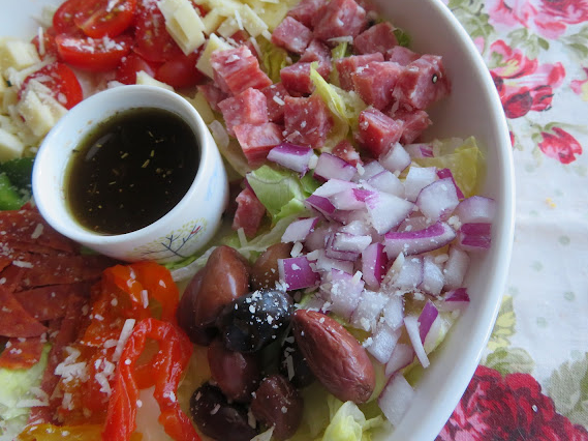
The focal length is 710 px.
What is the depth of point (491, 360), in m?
0.228
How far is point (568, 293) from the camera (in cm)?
23.4
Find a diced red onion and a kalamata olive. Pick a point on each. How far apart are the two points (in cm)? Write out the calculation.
Diced red onion: pixel (419, 240), depth ≈ 19.7 cm
Kalamata olive: pixel (220, 284), depth ≈ 19.7 cm
Gap across the image ≈ 5.6 cm
Depth gap = 19.7 - 19.7 = 0.0 cm
Total distance = sqrt(gap across the image^2 + depth gap^2) = sqrt(5.6^2 + 0.0^2) = 5.6 cm
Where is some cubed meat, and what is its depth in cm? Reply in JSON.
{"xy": [238, 70], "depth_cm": 23.5}
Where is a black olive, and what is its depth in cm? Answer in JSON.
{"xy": [255, 320], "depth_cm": 18.7}
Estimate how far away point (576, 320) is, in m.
0.229
